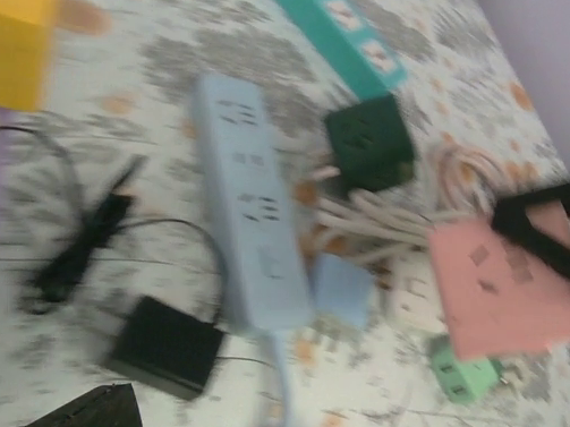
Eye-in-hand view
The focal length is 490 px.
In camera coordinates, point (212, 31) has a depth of 39.8 cm.
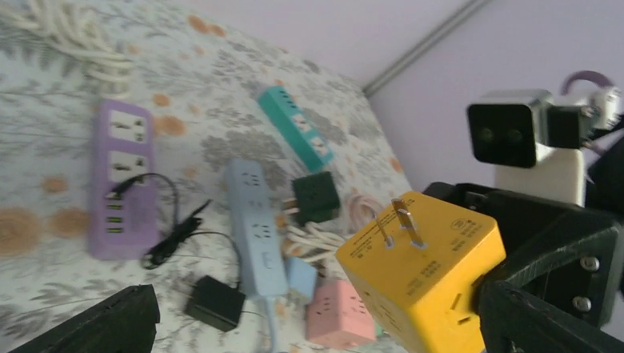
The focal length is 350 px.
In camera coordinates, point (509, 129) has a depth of 20.5 cm.
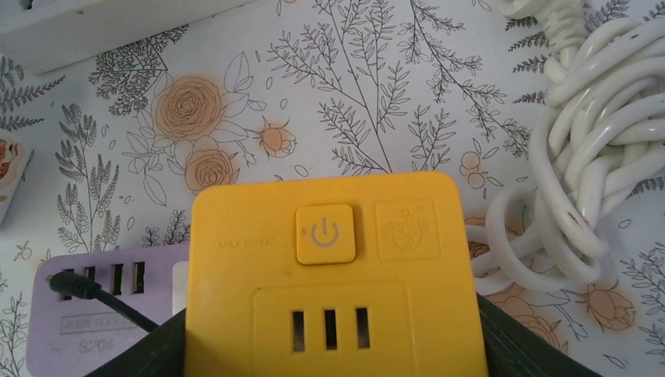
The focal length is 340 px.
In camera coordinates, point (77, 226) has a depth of 17.7 cm.
